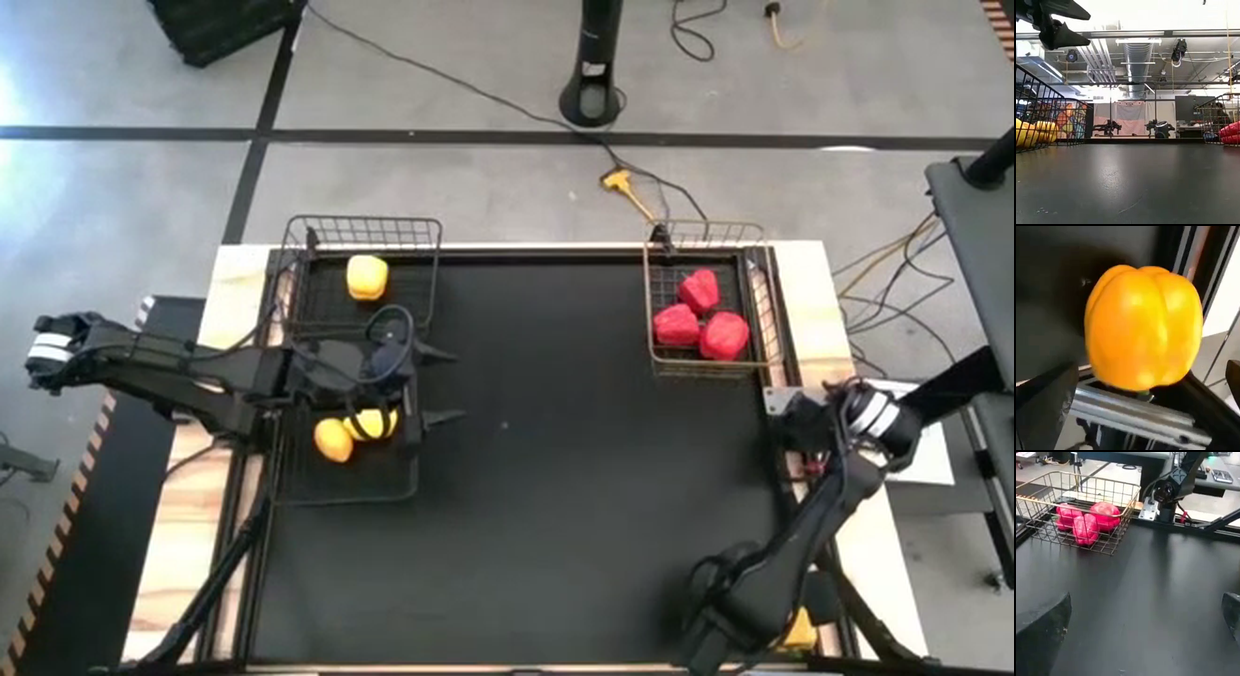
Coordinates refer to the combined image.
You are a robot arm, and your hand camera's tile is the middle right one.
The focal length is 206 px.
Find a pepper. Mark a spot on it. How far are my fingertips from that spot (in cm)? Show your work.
Where the fingertips would meet: at (1160, 373), depth ≈ 10.9 cm
Pepper: at (1142, 328), depth ≈ 11.4 cm
Ahead = object depth − fingertip depth = 11.4 − 10.9 = 0.5 cm
Right of the fingertips ≈ -0.9 cm
Down from the fingertips ≈ -2.4 cm
Straight-line distance = √(ahead² + right² + down²) = √(0.5² + (-0.9)² + (-2.4)²) = 2.6 cm
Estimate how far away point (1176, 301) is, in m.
0.123
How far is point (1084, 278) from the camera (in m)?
0.149
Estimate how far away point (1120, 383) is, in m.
0.128
